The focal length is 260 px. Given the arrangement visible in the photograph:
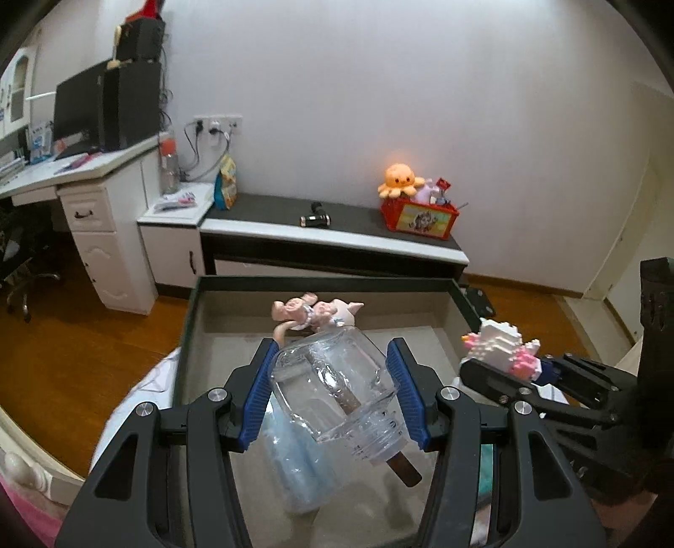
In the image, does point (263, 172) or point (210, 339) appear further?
point (263, 172)

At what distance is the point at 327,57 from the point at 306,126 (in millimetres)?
344

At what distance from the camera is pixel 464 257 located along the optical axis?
1.10 m

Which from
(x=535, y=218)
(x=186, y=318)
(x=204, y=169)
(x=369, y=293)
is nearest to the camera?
(x=186, y=318)

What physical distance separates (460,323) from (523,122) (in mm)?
1476

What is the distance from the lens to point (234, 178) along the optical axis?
1.06m

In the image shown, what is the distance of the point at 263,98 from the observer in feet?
3.02

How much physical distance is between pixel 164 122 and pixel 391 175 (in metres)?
1.12

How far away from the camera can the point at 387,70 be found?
85.8cm

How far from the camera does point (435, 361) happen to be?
0.26 meters

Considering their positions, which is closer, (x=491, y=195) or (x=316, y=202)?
(x=316, y=202)

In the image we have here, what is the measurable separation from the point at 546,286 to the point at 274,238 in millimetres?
2376

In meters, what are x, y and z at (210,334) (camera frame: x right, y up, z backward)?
(-0.119, -0.056, -0.233)

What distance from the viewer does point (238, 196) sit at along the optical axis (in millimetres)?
1167

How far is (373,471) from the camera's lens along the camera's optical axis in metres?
0.16

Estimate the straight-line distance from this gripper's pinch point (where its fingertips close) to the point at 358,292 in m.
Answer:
0.14

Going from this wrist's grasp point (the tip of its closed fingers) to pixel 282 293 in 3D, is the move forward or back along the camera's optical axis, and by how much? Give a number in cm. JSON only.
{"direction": "forward", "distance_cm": 11.5}

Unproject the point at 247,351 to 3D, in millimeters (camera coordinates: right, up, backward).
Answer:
(-79, -70, -230)

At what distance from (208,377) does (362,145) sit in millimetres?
1164

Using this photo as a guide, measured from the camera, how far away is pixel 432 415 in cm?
6.8

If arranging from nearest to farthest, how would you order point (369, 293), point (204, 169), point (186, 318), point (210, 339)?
point (186, 318) < point (210, 339) < point (369, 293) < point (204, 169)

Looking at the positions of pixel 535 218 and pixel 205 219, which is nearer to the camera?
pixel 205 219

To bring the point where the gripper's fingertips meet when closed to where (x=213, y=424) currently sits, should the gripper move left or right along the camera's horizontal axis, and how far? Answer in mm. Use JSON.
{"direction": "left", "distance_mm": 33}

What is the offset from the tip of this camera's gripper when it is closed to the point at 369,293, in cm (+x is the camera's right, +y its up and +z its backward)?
(4.0, 1.8, -13.8)

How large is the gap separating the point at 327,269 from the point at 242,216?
16.73 inches

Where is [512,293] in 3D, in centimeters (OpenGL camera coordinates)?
(142.9, -12.7, -169.1)

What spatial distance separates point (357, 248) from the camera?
1.01 meters
